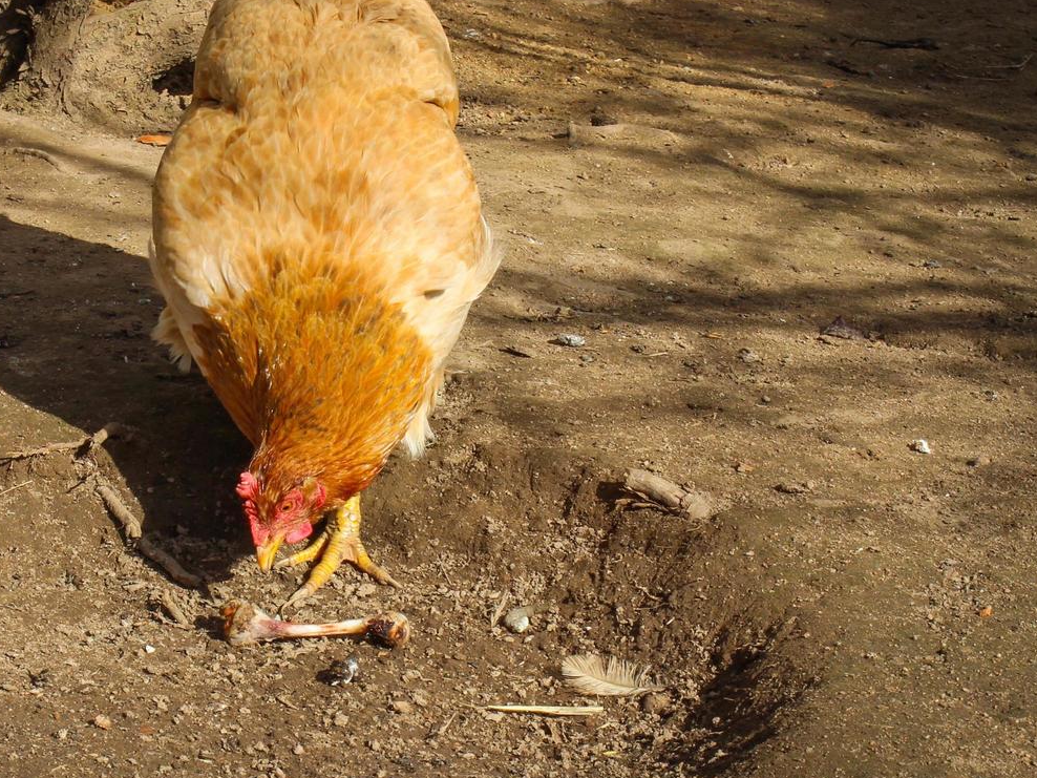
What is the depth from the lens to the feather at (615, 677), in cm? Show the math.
Opposite edges: (560, 672), (658, 686)
True size parallel to the image plane ≈ 22.9 cm
Size in the image = sqrt((658 - 560)^2 + (686 - 672)^2) = 99 px
Focal length ≈ 1310 px
Depth = focal length * true size / size in the image = 1310 * 22.9 / 99 = 303.0 cm
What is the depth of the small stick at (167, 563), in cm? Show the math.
Opposite edges: (136, 539), (201, 590)
True size parallel to the image plane ≈ 21.2 cm
Size in the image = sqrt((201 - 136)^2 + (590 - 539)^2) = 83 px
Depth = focal length * true size / size in the image = 1310 * 21.2 / 83 = 334.6 cm
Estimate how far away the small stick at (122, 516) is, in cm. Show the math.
Opposite edges: (100, 483), (138, 539)
True size parallel to the image plane ≈ 17.9 cm
Size in the image = sqrt((138 - 100)^2 + (539 - 483)^2) = 68 px
Depth = focal length * true size / size in the image = 1310 * 17.9 / 68 = 344.8 cm
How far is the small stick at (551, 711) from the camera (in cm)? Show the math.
Opposite edges: (484, 709), (604, 712)
True size parallel to the image plane ≈ 27.2 cm
Size in the image = sqrt((604 - 484)^2 + (712 - 709)^2) = 120 px
Depth = focal length * true size / size in the image = 1310 * 27.2 / 120 = 296.9 cm
